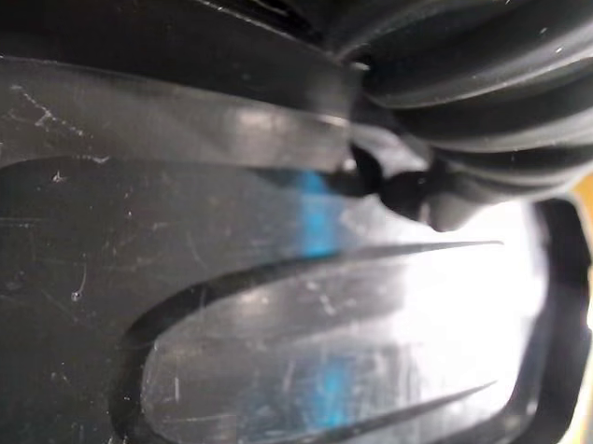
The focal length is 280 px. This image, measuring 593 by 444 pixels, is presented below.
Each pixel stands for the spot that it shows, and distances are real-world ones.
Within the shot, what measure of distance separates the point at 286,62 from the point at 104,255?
3.99 inches

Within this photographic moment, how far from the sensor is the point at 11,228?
0.328 ft

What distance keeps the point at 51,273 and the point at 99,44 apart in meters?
0.082

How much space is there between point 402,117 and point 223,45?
0.213ft

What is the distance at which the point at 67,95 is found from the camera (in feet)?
0.343

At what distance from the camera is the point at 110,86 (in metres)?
0.109

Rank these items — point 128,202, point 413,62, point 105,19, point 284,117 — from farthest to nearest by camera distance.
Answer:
point 284,117 > point 128,202 > point 105,19 > point 413,62

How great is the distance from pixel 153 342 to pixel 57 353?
32 millimetres

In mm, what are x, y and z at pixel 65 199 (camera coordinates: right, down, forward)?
(-84, -8, 106)

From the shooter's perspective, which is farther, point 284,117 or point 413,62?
point 284,117

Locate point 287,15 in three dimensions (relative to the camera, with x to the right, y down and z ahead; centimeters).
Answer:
(-0.3, -6.6, 9.2)

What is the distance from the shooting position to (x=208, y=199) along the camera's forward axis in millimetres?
127

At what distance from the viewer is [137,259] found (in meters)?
0.117

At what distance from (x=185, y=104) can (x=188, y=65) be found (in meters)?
0.016

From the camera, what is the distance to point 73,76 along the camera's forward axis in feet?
0.343

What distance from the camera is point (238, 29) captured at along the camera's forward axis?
0.092 m

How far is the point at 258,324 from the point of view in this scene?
0.140 meters

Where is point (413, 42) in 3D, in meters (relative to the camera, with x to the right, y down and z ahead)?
(0.027, -0.041, 0.065)

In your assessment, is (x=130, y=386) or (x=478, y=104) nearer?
(x=478, y=104)

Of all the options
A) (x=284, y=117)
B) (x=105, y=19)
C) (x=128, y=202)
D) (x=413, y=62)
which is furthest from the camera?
(x=284, y=117)

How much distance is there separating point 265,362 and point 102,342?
8.0 cm

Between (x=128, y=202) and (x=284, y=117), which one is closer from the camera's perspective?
(x=128, y=202)

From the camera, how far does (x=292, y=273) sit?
14.6 cm
